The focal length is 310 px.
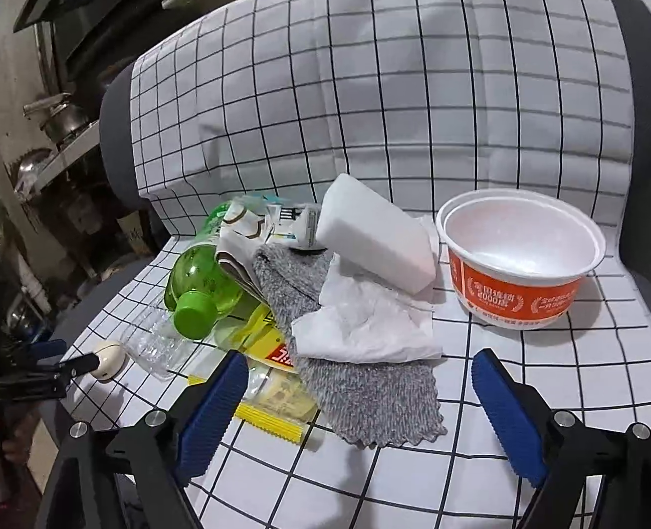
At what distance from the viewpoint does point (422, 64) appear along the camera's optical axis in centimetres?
25.0

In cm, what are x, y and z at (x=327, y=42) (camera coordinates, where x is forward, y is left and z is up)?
(26.7, 0.5, 23.5)

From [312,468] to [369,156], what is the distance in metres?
0.30

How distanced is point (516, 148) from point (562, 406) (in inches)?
9.50

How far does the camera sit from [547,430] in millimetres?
56

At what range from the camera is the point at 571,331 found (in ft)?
0.63

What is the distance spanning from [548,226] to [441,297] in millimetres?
129

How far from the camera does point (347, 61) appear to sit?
0.27m

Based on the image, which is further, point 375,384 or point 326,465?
point 375,384

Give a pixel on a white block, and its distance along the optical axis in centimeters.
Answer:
(376,240), 22.4 centimeters

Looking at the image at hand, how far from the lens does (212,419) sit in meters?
0.08

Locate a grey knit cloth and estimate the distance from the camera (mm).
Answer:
[366, 380], 192 mm

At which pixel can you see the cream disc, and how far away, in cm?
[107, 359], 27.4 cm

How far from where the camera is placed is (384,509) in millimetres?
135

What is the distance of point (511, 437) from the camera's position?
0.07 metres

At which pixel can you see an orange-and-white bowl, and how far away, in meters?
[521, 260], 0.262 meters

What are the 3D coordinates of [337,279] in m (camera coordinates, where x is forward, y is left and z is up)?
(0.243, -0.009, -0.011)

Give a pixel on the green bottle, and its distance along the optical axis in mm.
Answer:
[200,290], 222 mm

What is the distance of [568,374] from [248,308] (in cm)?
28.9

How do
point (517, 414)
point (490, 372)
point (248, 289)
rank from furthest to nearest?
1. point (248, 289)
2. point (490, 372)
3. point (517, 414)

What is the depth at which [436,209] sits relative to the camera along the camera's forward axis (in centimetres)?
32.8

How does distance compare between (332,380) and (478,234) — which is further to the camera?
(478,234)
